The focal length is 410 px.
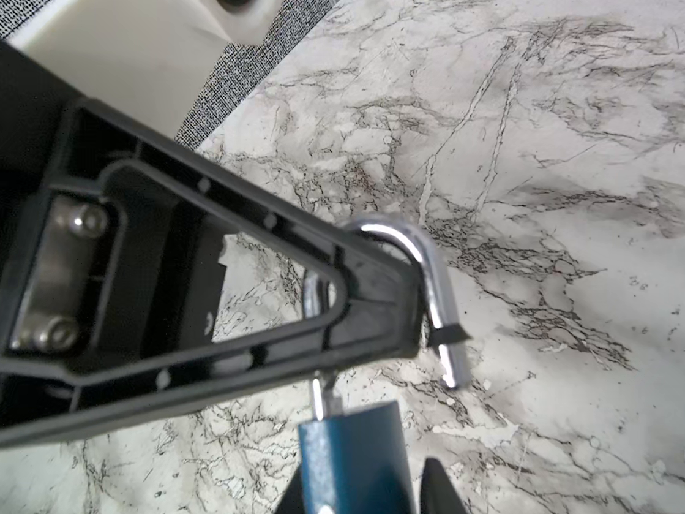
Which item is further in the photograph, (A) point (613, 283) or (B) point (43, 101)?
(A) point (613, 283)

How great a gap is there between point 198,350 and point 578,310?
0.749 feet

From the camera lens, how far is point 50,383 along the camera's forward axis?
8.4 centimetres

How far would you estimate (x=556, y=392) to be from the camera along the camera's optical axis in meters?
0.22

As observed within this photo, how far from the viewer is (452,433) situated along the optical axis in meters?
0.23

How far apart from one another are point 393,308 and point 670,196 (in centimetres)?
26.1

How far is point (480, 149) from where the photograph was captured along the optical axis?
13.25 inches

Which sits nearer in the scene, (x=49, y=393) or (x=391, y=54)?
(x=49, y=393)

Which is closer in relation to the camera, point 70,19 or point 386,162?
point 70,19

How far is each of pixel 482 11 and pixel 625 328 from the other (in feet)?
1.20

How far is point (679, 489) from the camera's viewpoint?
175mm

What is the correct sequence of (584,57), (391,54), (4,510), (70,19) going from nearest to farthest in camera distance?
(70,19) → (584,57) → (4,510) → (391,54)

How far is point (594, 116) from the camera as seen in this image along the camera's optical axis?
300 mm

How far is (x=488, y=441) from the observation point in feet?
0.73

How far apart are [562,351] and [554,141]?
0.525 ft

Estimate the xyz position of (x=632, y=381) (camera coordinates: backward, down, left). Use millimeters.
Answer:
(-204, 61, -151)

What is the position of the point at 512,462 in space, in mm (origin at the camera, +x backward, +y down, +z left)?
(-212, 101, -90)

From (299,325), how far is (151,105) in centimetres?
8.7

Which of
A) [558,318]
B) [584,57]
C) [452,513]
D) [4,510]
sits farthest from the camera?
[4,510]

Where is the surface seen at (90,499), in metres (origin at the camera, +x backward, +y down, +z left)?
(-0.338, 0.176, 0.194)

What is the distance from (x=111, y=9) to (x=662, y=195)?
11.67 inches

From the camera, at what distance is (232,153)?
0.53m

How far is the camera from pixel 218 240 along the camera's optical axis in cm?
11.7
